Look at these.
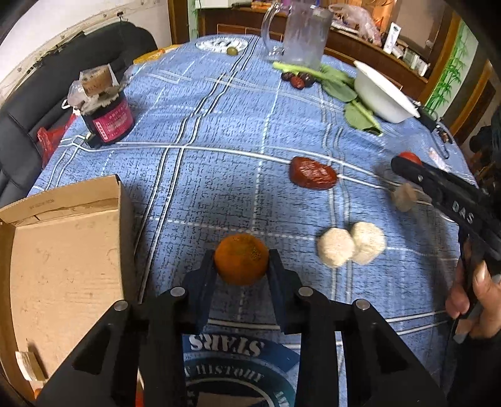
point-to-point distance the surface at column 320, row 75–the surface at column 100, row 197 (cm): 36.0
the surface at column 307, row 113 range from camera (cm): 22.0
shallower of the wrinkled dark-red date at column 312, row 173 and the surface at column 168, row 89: wrinkled dark-red date at column 312, row 173
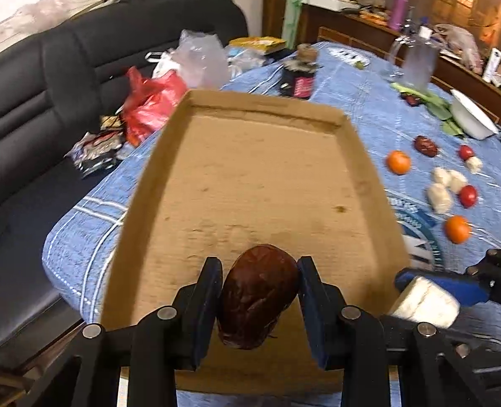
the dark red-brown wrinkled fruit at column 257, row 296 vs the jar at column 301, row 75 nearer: dark red-brown wrinkled fruit
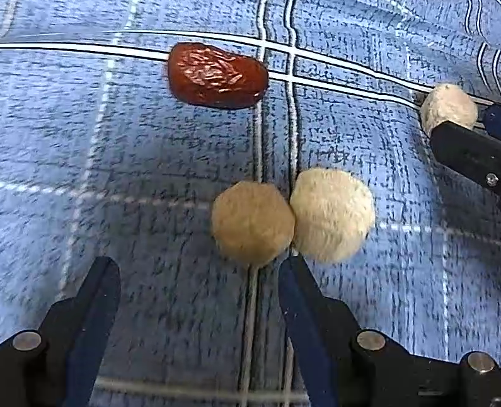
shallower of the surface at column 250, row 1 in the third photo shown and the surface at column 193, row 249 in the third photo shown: surface at column 193, row 249 in the third photo shown
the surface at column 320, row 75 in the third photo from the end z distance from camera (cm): 26.1
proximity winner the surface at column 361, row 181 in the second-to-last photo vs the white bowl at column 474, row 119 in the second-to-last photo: surface at column 361, row 181 in the second-to-last photo
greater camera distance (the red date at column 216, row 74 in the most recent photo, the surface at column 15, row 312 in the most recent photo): red date at column 216, row 74 in the most recent photo
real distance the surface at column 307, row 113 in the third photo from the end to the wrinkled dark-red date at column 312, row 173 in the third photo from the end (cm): 11.9
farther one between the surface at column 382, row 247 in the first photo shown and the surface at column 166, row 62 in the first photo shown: surface at column 166, row 62 in the first photo shown
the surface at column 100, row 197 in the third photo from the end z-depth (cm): 12.2
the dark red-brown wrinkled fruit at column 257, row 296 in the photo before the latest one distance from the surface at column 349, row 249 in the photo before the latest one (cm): 13.8
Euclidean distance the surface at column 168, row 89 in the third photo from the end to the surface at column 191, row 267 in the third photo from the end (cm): 24.2
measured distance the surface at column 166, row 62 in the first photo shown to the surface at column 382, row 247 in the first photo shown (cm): 42.8
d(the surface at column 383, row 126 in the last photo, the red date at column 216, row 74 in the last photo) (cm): 8.5
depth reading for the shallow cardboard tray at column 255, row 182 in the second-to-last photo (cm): 24.7
